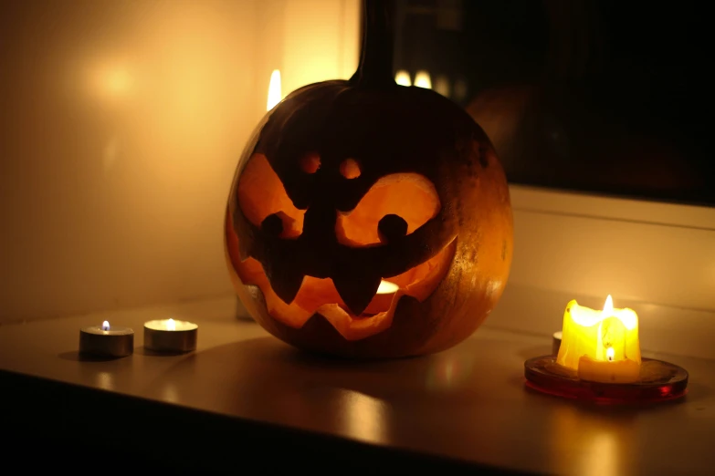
What's the camera depth reading for the carved eye at (389, 211), in inches? A rough figure will do.
Answer: 41 inches
How far into the scene is the carved mouth, counting from the camera, in inches? A rough figure will do.
Answer: 40 inches
How far from the camera would you say the red glass candle holder is, in inches? A rough figure will do.
Answer: 38 inches
distance from the carved eye at (389, 211) to the red glass candle holder at (601, 392), in inches? A rough figure will do.
Answer: 8 inches
